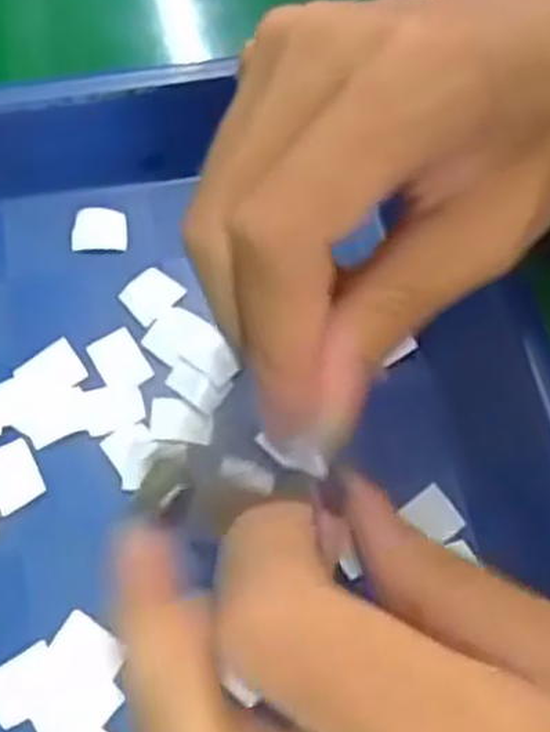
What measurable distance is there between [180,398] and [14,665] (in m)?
0.091

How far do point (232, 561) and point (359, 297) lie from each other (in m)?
0.063

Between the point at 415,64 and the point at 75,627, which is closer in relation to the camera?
the point at 415,64

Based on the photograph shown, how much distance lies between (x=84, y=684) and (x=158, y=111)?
187 mm

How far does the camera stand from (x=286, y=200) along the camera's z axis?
16.4cm

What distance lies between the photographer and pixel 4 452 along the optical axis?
0.975ft

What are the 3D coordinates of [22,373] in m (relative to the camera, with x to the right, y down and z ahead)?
(-0.084, 0.002, 0.306)

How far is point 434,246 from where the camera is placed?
0.194m

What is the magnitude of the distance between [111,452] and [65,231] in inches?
3.28

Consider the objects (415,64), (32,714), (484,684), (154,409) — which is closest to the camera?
(484,684)

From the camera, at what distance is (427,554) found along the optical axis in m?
0.192

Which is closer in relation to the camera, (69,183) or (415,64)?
(415,64)

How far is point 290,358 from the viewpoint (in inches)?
6.95

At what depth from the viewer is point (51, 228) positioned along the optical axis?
0.328 m

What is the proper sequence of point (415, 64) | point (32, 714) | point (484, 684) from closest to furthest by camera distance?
point (484, 684)
point (415, 64)
point (32, 714)

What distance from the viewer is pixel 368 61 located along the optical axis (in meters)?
0.168

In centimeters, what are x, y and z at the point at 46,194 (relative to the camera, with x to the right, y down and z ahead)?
(-8.5, -6.4, 32.9)

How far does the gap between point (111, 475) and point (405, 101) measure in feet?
0.568

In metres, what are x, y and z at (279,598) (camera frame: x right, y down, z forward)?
(0.000, 0.032, 0.139)

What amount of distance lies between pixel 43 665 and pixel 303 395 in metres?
0.144

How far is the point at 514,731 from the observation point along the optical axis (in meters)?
0.134

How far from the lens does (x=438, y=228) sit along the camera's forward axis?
19.4 cm
